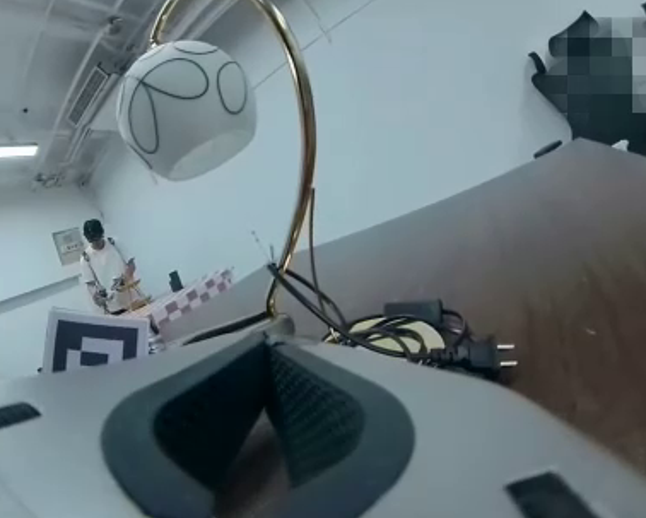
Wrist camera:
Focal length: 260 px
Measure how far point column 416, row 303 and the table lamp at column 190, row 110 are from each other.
0.26 m
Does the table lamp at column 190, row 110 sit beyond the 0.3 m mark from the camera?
no
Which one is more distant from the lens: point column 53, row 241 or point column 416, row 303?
point column 53, row 241
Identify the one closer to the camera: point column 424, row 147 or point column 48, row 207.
point column 424, row 147
